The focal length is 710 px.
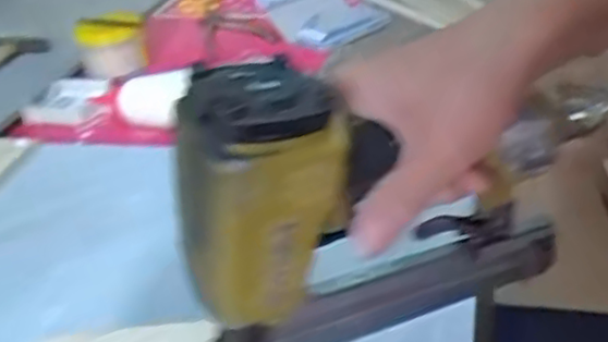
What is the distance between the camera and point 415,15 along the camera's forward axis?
3.093 ft

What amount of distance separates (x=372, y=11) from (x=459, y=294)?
61.9cm

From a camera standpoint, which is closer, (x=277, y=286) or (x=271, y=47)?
(x=277, y=286)

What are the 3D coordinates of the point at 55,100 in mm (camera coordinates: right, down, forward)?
(-281, -83, 853)

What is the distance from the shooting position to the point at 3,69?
0.904 m

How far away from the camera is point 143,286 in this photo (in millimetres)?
544

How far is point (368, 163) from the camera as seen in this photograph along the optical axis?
12.65 inches

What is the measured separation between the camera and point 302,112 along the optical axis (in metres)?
0.271

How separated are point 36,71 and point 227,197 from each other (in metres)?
0.706

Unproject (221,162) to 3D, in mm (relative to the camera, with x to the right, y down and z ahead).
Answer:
(-29, -4, 265)

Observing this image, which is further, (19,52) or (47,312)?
(19,52)

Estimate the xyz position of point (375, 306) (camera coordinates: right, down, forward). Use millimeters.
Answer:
(38, 70, 380)

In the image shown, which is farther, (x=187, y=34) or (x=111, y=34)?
(x=187, y=34)

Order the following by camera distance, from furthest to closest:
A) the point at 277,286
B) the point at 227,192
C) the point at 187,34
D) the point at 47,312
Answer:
the point at 187,34
the point at 47,312
the point at 277,286
the point at 227,192

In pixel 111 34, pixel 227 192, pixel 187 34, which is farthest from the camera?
pixel 187 34

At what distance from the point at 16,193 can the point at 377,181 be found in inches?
17.44

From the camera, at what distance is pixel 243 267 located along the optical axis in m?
0.291

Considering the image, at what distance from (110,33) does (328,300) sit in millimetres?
613

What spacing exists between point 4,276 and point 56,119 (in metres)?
0.299

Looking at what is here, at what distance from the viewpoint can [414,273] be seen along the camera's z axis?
15.17 inches

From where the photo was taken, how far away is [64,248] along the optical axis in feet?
1.936

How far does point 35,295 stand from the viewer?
1.804ft

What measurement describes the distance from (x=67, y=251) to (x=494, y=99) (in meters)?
0.397
